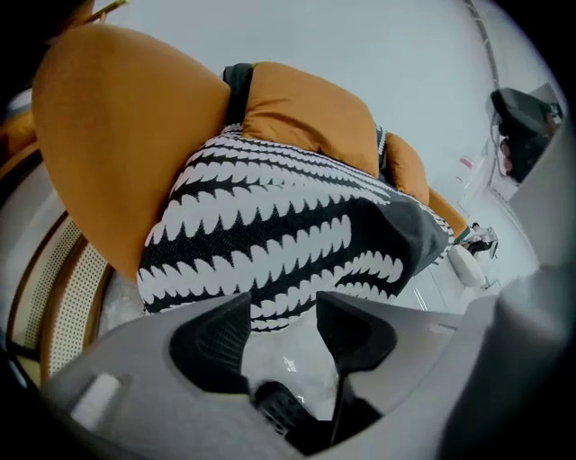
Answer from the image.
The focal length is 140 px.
Tell me the distance between the camera and the spot at pixel x=260, y=117.
Answer: approx. 292 millimeters
is the blanket at x=271, y=234 closer than 200 millimeters to the camera
Answer: yep
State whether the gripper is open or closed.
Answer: The gripper is open, with a gap between its two black fingers.
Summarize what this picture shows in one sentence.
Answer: A gripper with black fingers faces an orange sofa with cushions, draped with a black and white patterned cloth, in a room with pale walls and a light floor.
Would you say the spot at pixel x=175, y=199 sits under 170 millimeters away from the camera?
Answer: yep
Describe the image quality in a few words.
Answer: Soft and slightly blurry, with fisheye distortion and dark corners.
